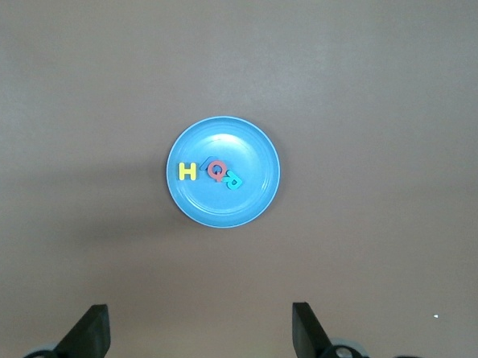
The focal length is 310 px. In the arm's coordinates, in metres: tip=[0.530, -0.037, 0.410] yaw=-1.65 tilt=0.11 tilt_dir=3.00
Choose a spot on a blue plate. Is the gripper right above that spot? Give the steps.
Blue plate: at (223, 164)
Going straight down, the gripper lands at: (215, 177)
Error right in the image ~ 0.013 m
Error up in the image ~ 0.023 m
Image right, in the arm's axes = (cos(yaw), sin(yaw)) = (cos(-1.65), sin(-1.65)) = (-0.079, -0.997)
Image up, in the arm's axes = (-sin(yaw), cos(yaw)) = (0.997, -0.079)
Move = error right * image right + error up * image up = 0.013 * (-0.079, -0.997) + 0.023 * (0.997, -0.079) = (0.022, -0.015) m
Target = tip + move = (0.530, -0.037) + (0.022, -0.015) = (0.552, -0.052) m
Distance to move = sqrt(0.022**2 + (-0.015)**2) = 0.027 m
Lined up (within 0.02 m)? 0.027 >= 0.02, so no
